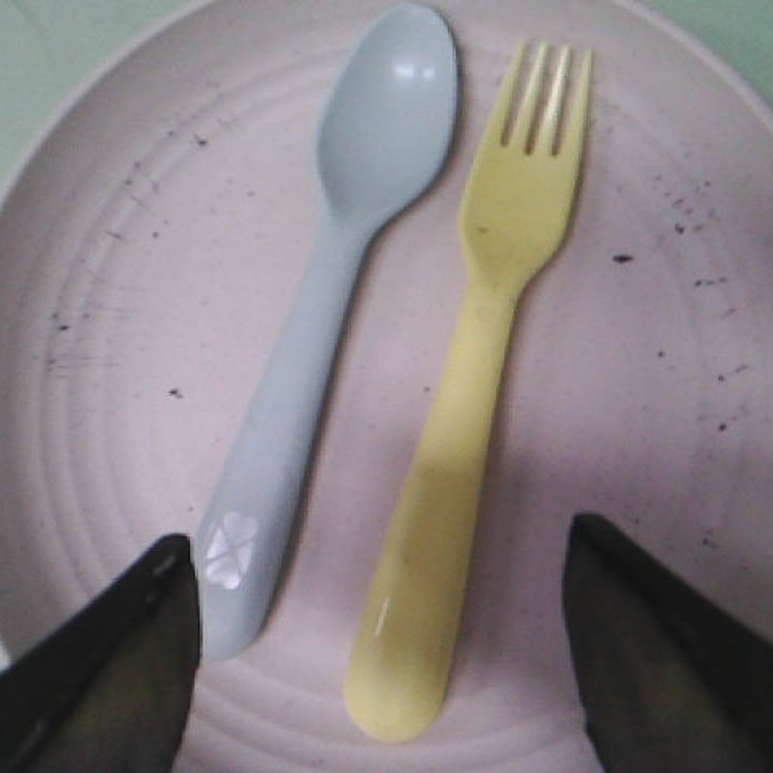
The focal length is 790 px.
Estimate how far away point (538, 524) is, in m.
0.181
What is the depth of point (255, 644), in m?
0.185
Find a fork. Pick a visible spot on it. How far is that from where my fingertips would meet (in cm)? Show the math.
Where the fingertips would meet: at (393, 585), depth ≈ 11.7 cm
Fork: at (483, 401), depth ≈ 18.0 cm
Forward = object depth − fingertip depth = 18.0 − 11.7 = 6.3 cm
Right of the fingertips ≈ 2.2 cm
Down from the fingertips ≈ -2.4 cm
Total distance = √(forward² + right² + down²) = √(6.3² + 2.2² + (-2.4)²) = 7.1 cm
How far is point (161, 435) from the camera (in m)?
0.194
